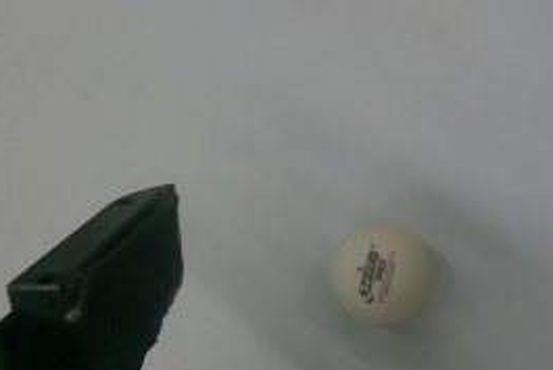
For the shortest reach from an image edge to the cream-white table tennis ball, should the arm enter from the right or left edge?
Answer:
Right.
Pushing the cream-white table tennis ball rightward: does that bring it nearer the image centre?
Answer:
No.
